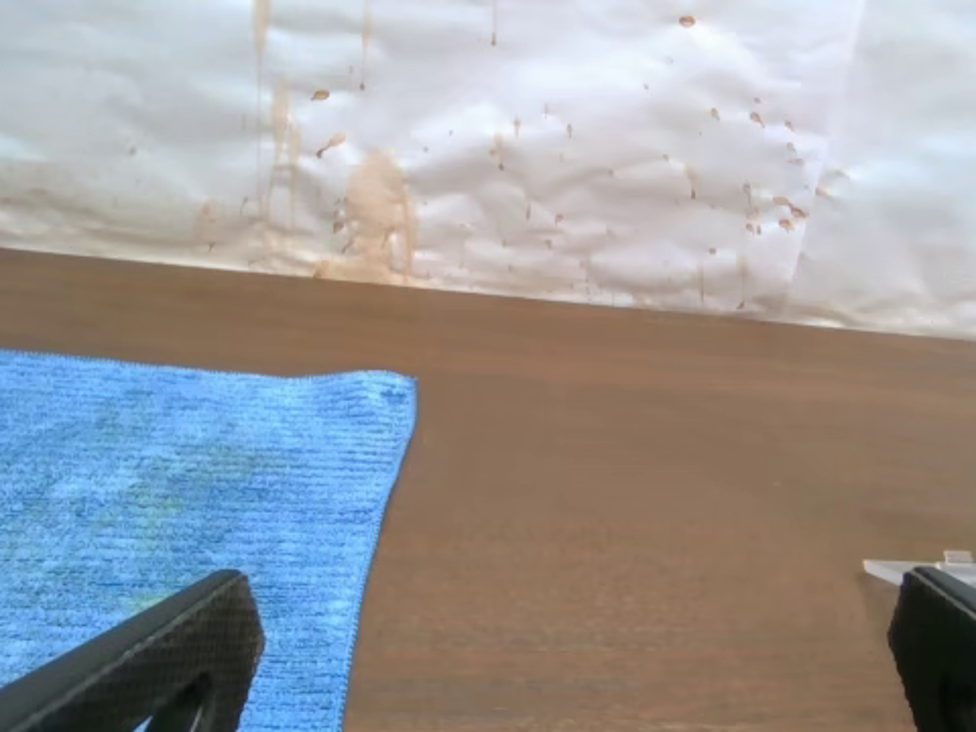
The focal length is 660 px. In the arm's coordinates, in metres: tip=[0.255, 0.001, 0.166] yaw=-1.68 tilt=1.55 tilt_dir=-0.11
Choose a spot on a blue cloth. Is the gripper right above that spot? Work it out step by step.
Blue cloth: at (129, 476)
Going straight down, the gripper lands: below the picture
Gap right in the picture ≈ -0.221 m
Gap up in the picture ≈ 0.196 m
Picture right, in the arm's axes = (cos(yaw), sin(yaw)) = (cos(-1.68), sin(-1.68)) = (-0.109, -0.994)
Picture up, in the arm's axes = (-sin(yaw), cos(yaw)) = (0.994, -0.109)
Move = gap right × picture right + gap up × picture up = -0.221 × (-0.109, -0.994) + 0.196 × (0.994, -0.109) = (0.219, 0.198) m
Target = tip + move = (0.255, 0.001) + (0.219, 0.198) = (0.474, 0.199) m
Length of the move = √(0.219² + 0.198²) = 0.295 m
Lined up (within 0.02 m)? 0.295 ≥ 0.02, so no
